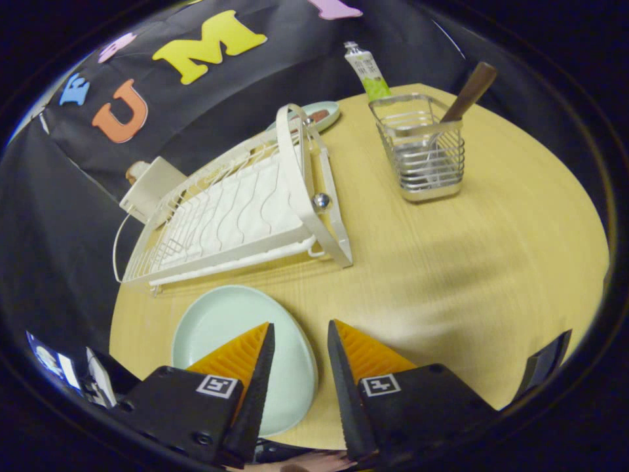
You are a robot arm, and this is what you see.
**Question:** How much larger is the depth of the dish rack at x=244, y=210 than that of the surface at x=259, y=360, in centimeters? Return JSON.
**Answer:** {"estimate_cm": 24.0}

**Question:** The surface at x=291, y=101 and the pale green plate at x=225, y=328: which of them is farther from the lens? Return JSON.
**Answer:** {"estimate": "surface at x=291, y=101"}

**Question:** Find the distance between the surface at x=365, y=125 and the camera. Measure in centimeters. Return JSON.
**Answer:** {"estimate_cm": 34.6}

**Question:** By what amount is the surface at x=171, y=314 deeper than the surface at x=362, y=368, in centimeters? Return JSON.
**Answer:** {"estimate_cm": 19.5}

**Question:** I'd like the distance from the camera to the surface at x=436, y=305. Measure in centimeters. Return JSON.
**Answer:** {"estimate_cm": 14.1}

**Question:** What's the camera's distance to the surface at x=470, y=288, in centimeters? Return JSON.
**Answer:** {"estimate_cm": 13.4}

